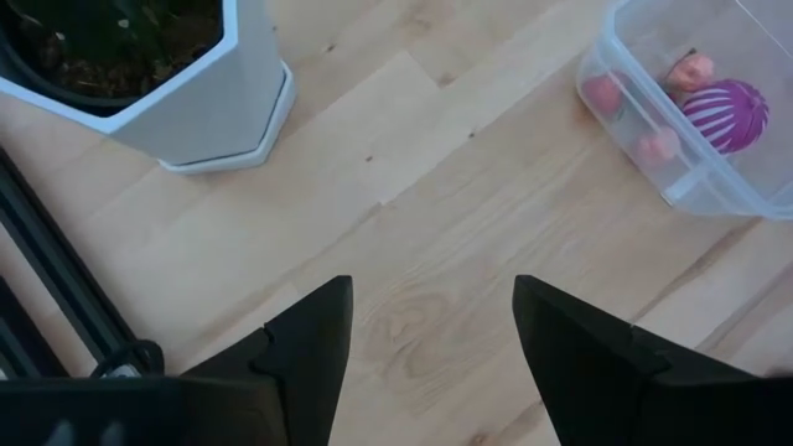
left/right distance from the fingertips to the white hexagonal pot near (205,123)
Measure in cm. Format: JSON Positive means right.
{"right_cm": -12.5}
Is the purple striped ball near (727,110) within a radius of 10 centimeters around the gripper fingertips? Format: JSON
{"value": false}
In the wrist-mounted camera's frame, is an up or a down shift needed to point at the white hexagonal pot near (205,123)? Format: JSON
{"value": "up"}
